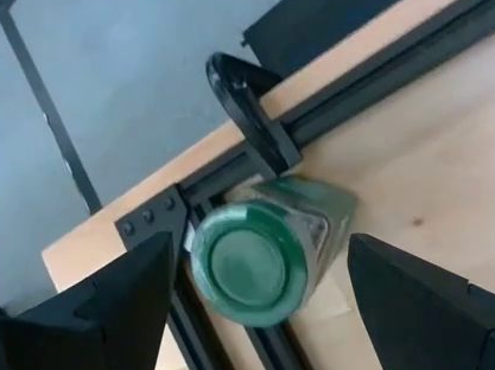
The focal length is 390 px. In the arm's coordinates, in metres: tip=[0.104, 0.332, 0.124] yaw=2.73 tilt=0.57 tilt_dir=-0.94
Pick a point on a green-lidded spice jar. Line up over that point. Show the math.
Green-lidded spice jar: at (270, 238)
Where the gripper would land: (283, 234)
Offset right in the image ≈ -0.004 m
Offset up in the image ≈ -0.001 m
Image right, in the arm's axes = (cos(yaw), sin(yaw)) = (cos(2.73), sin(2.73)) = (-0.916, 0.400)
Image up, in the arm's axes = (-sin(yaw), cos(yaw)) = (-0.400, -0.916)
Move = offset right × image right + offset up × image up = -0.004 × (-0.916, 0.400) + (-0.001) × (-0.400, -0.916) = (0.004, -0.001) m
Goal = tip + move = (0.104, 0.332) + (0.004, -0.001) = (0.108, 0.331) m
Distance to move = √(0.004² + (-0.001)²) = 0.004 m
Lined up already (within 0.02 m)? 0.004 < 0.02, so yes
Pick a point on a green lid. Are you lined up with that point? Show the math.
Green lid: at (249, 257)
Where the gripper would land: (283, 234)
Offset right in the image ≈ -0.011 m
Offset up in the image ≈ -0.008 m
Image right, in the arm's axes = (cos(yaw), sin(yaw)) = (cos(2.73), sin(2.73)) = (-0.916, 0.400)
Image up, in the arm's axes = (-sin(yaw), cos(yaw)) = (-0.400, -0.916)
Move = offset right × image right + offset up × image up = -0.011 × (-0.916, 0.400) + (-0.008) × (-0.400, -0.916) = (0.013, 0.003) m
Goal = tip + move = (0.104, 0.332) + (0.013, 0.003) = (0.117, 0.335) m
Distance to move = √(0.013² + 0.003²) = 0.013 m
Lined up (within 0.02 m)? 0.013 < 0.02, so yes
